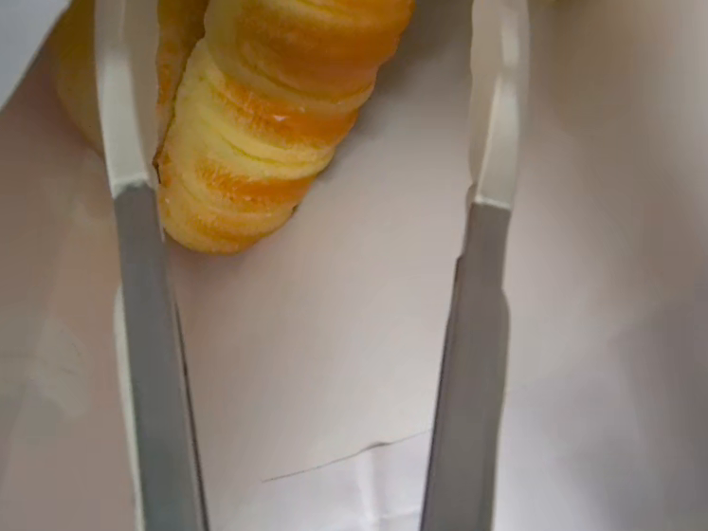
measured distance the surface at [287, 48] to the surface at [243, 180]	0.040 metres
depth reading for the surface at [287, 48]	0.165 metres
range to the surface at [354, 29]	0.162 metres
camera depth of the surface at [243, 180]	0.190 metres
